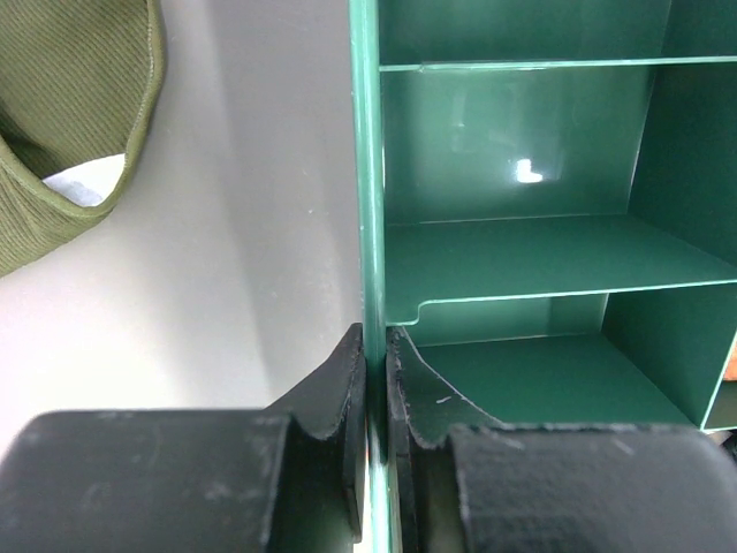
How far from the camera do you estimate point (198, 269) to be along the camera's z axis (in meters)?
0.188

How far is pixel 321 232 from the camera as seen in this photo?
186 millimetres

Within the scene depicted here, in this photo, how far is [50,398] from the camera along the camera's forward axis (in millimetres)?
209

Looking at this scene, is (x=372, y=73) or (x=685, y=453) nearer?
(x=685, y=453)

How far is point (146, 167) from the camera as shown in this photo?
0.169 meters

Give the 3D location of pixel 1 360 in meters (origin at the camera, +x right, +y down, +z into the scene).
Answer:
(-0.166, 0.037, 0.198)

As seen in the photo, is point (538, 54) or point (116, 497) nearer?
point (116, 497)

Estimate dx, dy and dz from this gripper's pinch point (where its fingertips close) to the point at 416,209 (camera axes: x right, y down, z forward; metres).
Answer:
(0.016, -0.047, 0.037)

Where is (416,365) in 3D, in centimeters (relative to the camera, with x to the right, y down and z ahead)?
(1.0, 2.1, 10.5)

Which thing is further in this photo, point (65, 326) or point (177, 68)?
point (65, 326)

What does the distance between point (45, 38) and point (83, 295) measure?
0.318ft

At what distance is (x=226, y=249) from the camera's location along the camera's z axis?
7.32 inches

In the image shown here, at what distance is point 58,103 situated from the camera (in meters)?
0.155

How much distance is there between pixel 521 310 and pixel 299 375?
0.109 metres

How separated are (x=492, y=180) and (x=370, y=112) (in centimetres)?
10.4

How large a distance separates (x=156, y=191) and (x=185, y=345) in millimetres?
70

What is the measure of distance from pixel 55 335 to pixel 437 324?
169 millimetres

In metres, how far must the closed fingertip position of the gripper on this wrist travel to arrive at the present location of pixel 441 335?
0.070

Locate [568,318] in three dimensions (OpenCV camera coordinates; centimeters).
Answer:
(9.2, 1.9, 21.2)

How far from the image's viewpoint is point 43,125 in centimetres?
15.7

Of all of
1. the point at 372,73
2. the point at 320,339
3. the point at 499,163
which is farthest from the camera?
the point at 320,339

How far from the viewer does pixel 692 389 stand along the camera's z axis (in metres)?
0.159

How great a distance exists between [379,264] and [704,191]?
123mm

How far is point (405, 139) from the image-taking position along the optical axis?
0.174m

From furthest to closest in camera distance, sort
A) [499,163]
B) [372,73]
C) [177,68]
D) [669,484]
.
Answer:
1. [499,163]
2. [177,68]
3. [372,73]
4. [669,484]

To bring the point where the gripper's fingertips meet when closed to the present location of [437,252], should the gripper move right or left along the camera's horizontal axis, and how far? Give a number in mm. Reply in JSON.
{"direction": "right", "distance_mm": 22}

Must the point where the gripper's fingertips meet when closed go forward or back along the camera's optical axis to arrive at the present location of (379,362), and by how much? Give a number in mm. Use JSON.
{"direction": "back", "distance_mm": 39}
